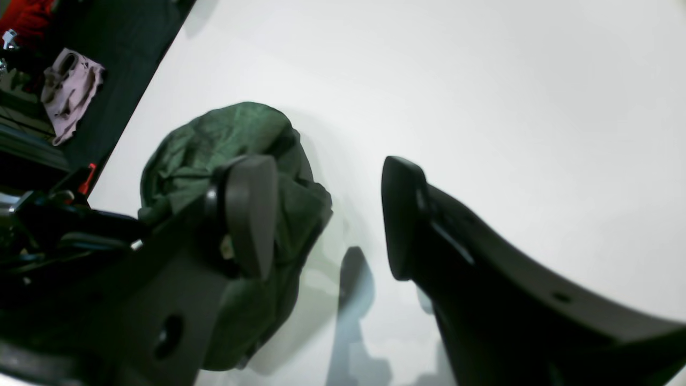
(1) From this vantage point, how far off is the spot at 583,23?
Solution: 19.3 cm.
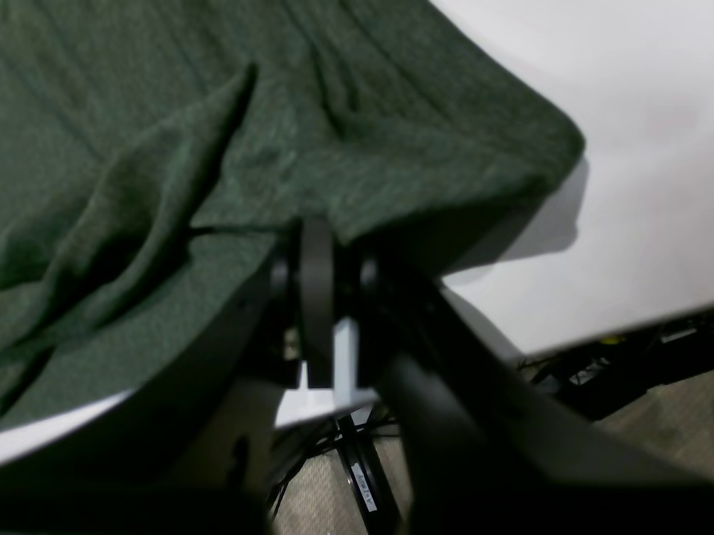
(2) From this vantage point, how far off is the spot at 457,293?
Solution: 11.4 cm.
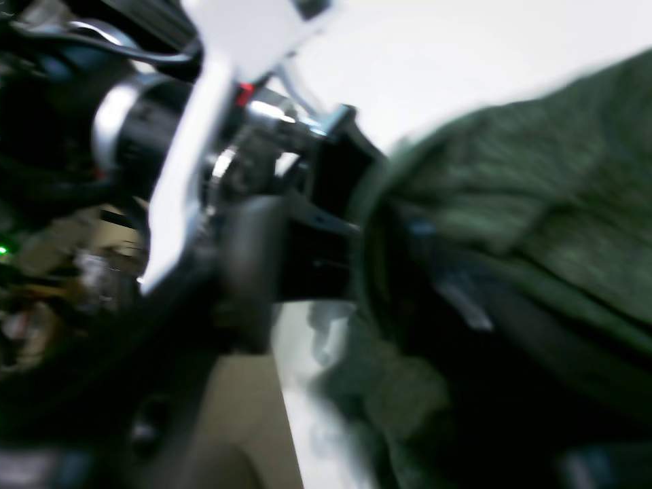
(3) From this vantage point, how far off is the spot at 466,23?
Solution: 21.1 cm.
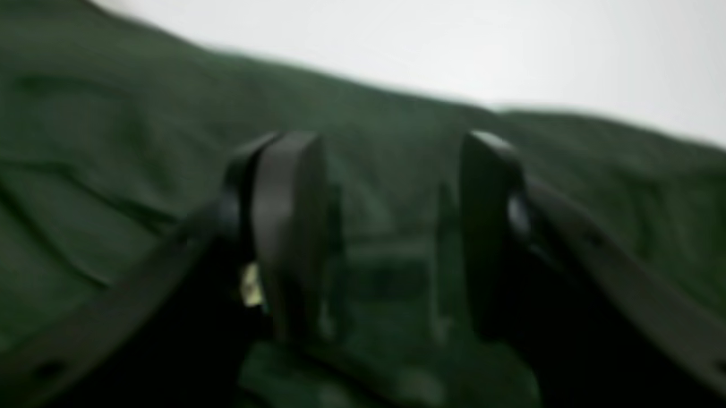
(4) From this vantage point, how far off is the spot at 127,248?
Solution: 19.5 cm.
